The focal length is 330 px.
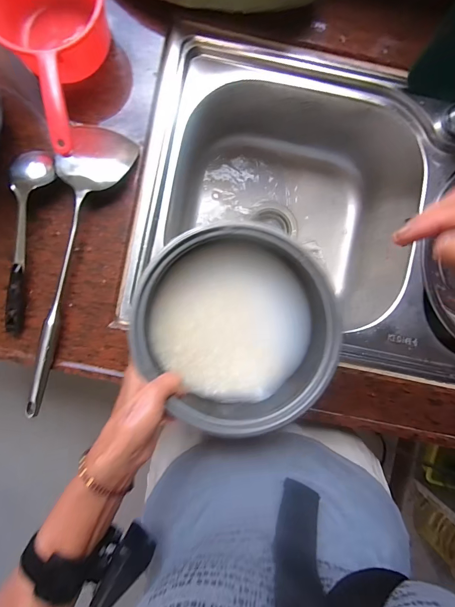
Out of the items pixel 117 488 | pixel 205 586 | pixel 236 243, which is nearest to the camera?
pixel 205 586

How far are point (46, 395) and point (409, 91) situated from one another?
2279mm

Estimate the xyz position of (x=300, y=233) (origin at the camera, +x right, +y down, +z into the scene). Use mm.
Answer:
(149, -146, 687)

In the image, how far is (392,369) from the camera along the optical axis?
19.08 inches

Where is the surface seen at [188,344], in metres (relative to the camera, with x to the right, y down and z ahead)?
(-0.047, 0.047, 0.390)

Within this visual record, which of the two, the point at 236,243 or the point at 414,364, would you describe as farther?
the point at 414,364

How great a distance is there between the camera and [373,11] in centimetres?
43.7

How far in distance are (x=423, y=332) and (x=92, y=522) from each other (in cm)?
47.7

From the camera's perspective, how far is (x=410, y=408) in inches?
18.76

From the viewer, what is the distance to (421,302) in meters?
0.50

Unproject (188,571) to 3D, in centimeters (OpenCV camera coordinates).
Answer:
(-2.7, 18.3, 23.6)

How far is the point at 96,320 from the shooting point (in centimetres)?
43.8

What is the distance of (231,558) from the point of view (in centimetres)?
24.8

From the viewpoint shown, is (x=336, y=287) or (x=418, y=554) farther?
(x=418, y=554)

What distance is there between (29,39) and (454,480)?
1.57 m

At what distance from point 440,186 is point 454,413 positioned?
0.32 meters

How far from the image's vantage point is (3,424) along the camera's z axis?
1.80 meters

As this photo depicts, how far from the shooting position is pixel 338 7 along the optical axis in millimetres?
446

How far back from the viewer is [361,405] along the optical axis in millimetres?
469

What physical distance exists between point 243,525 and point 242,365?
6.23 inches

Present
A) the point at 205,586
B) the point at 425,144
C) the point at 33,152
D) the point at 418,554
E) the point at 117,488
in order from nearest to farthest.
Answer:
the point at 205,586, the point at 117,488, the point at 33,152, the point at 425,144, the point at 418,554

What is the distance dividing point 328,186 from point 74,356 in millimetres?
556

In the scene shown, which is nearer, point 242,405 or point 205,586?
point 205,586
